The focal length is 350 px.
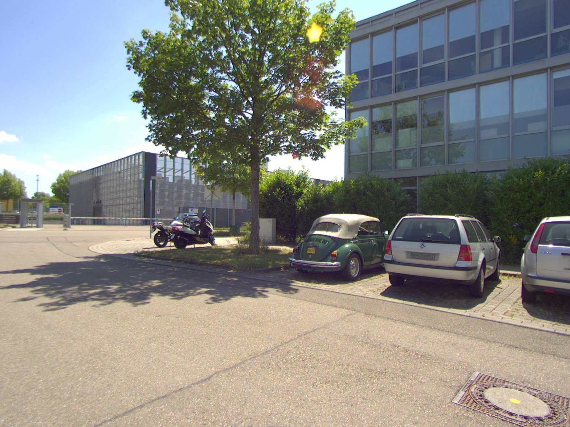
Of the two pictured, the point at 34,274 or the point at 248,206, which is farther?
the point at 248,206

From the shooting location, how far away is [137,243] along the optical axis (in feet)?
44.1

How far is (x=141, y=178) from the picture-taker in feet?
143

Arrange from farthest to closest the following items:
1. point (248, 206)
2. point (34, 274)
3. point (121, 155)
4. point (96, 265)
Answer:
1. point (121, 155)
2. point (248, 206)
3. point (96, 265)
4. point (34, 274)

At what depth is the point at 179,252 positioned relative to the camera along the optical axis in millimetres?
10060

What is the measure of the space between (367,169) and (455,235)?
1190cm

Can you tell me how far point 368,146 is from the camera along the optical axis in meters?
18.0

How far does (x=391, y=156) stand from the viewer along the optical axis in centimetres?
1722

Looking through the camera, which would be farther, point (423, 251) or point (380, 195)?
point (380, 195)

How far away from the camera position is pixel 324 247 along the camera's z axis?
785cm

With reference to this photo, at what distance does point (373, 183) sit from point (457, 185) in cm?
284

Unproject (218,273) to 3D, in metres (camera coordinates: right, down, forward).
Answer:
(-1.53, 1.32, 7.97)

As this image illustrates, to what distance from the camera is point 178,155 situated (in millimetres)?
47103

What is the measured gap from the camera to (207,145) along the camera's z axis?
43.4ft

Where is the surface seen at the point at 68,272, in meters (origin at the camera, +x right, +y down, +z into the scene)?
(-4.77, 1.24, 7.60)

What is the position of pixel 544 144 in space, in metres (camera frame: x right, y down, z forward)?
(9.90, -2.52, 13.64)

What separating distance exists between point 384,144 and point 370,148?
727 mm

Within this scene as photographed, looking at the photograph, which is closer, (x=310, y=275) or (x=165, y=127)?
(x=310, y=275)

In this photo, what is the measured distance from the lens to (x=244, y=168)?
22.1 m

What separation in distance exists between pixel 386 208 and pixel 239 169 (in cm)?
1081

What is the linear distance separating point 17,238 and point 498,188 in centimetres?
1817

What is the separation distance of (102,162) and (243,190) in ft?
132

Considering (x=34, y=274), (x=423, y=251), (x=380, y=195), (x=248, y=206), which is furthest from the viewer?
(x=380, y=195)
